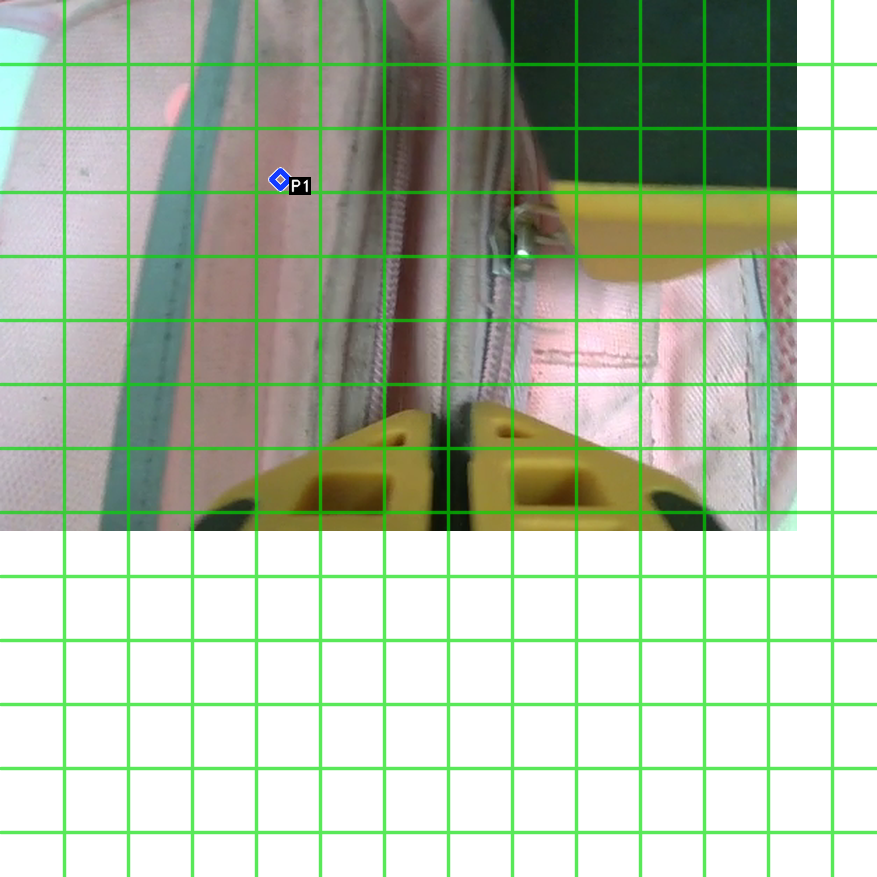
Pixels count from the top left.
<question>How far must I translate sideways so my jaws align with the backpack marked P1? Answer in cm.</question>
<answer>3.7 left</answer>
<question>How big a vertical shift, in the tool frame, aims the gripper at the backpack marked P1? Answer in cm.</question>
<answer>3.1 up</answer>
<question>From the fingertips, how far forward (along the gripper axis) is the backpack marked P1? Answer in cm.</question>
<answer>4.1</answer>
